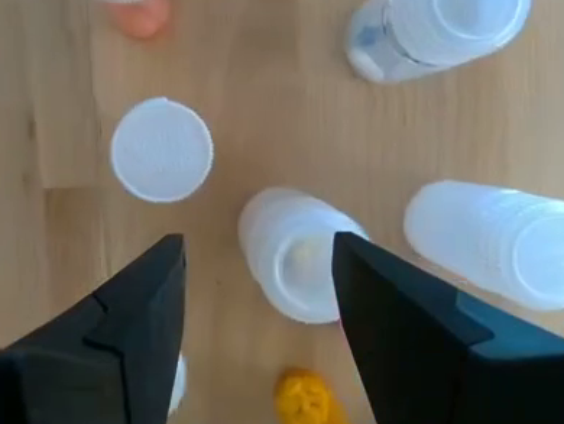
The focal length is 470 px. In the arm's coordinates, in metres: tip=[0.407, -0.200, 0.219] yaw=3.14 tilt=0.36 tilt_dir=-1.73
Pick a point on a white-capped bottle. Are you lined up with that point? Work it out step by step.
White-capped bottle: pixel (288, 255)
Where the gripper would land: (239, 219)
Error right in the image ~ 0.010 m
Error up in the image ~ -0.006 m
Image right, in the arm's axes = (cos(yaw), sin(yaw)) = (cos(3.14), sin(3.14)) = (-1.000, 0.002)
Image up, in the arm's axes = (-sin(yaw), cos(yaw)) = (-0.002, -1.000)
Move = error right * image right + error up * image up = 0.010 * (-1.000, 0.002) + (-0.006) * (-0.002, -1.000) = (-0.010, 0.006) m
Goal = tip + move = (0.407, -0.200) + (-0.010, 0.006) = (0.397, -0.194) m
Length of the move = sqrt((-0.010)**2 + 0.006**2) = 0.012 m
Lined up (within 0.02 m)? 0.012 < 0.02, so yes
